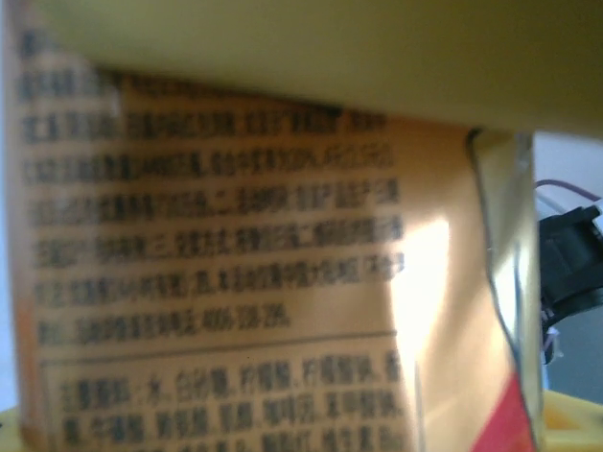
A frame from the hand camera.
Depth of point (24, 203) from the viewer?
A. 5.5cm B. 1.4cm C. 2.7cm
A

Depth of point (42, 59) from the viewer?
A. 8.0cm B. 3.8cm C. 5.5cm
C

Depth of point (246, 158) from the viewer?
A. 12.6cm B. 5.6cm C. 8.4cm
B

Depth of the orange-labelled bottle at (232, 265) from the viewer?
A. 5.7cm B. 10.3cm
A

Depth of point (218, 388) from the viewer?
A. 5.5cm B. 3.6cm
A

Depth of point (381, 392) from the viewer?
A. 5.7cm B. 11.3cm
A

